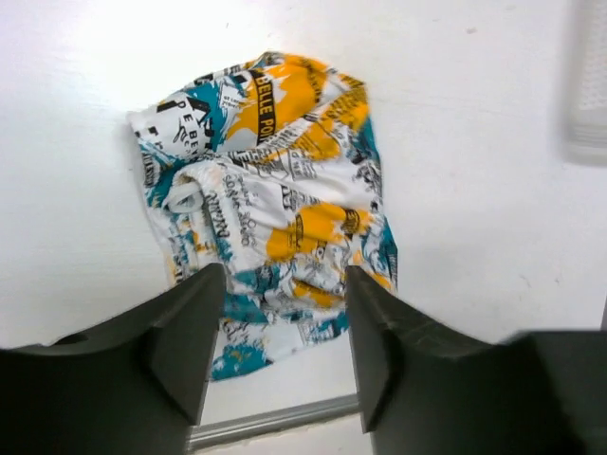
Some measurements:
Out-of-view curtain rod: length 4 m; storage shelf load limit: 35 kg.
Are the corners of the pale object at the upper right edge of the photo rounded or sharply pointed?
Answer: Rounded
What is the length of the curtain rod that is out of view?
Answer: 4 m
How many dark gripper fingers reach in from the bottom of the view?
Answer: Two
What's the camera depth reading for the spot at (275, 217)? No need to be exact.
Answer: Approximately 14 in.
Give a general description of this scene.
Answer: A crumpled piece of patterned fabric in white, teal and orange, with some black printed details, lies on a pale, smooth surface. The dark fingers of a gripper reach in from the bottom, and part of a pale object shows at the upper right edge.
